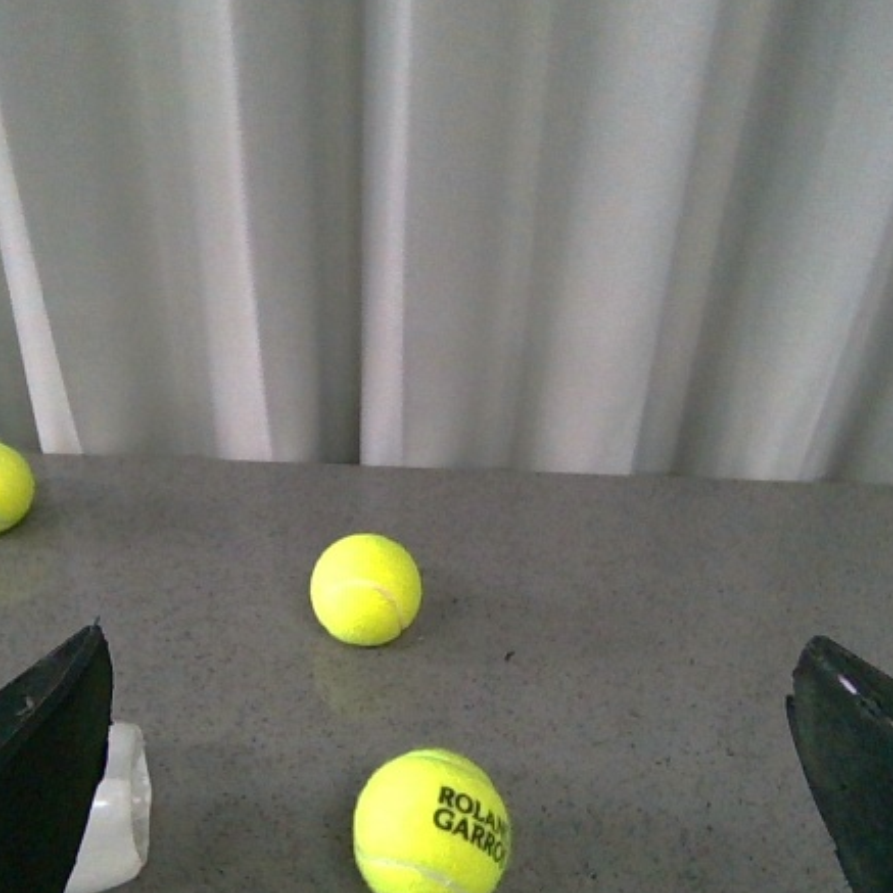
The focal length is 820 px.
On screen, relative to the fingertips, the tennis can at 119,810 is lower.
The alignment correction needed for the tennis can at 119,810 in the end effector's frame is 10.8 centimeters left and 20.8 centimeters down.
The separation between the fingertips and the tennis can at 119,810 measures 27.1 centimeters.
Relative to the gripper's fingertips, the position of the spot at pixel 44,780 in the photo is lower.
